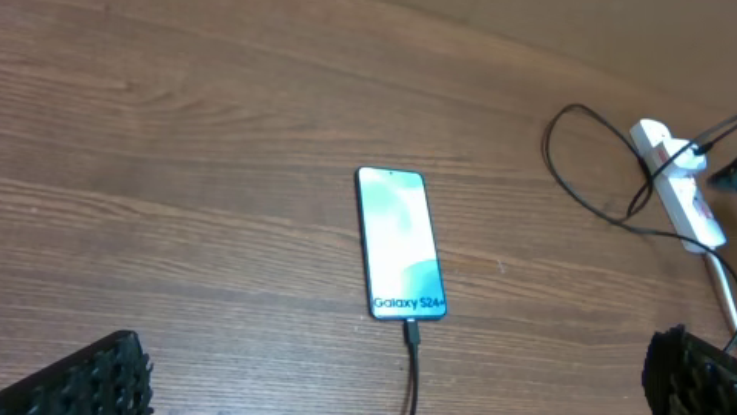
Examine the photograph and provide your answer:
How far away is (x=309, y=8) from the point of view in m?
0.617

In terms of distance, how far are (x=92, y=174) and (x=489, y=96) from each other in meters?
0.475

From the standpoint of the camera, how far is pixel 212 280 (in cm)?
41.2

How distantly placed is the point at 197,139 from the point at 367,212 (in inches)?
6.88

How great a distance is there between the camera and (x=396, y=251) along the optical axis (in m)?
0.478

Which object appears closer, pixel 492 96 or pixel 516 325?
pixel 516 325

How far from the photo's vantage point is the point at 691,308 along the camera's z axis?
597 millimetres

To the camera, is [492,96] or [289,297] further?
[492,96]

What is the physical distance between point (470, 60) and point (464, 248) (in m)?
0.301

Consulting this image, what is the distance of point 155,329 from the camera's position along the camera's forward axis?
38.0cm

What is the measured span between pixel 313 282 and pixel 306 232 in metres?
0.047

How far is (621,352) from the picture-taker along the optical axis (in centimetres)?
52.5

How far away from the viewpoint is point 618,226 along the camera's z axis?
24.56 inches

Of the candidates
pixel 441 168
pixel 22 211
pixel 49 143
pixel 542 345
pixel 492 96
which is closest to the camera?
pixel 22 211

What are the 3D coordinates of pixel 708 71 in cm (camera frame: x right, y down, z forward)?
(58.0, -23.1, 81.2)

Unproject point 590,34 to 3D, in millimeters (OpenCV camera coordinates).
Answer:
(343, -267, 744)

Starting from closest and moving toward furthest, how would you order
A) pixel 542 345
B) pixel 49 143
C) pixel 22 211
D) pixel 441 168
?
pixel 22 211 < pixel 49 143 < pixel 542 345 < pixel 441 168

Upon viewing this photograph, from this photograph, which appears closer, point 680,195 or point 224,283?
point 224,283

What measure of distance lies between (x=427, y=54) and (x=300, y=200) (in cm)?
30.4

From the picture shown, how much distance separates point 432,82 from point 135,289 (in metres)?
0.420

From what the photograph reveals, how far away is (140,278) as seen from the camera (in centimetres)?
39.4

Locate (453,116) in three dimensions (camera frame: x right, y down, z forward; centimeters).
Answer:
(10.7, -11.4, 61.5)

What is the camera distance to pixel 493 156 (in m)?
0.605
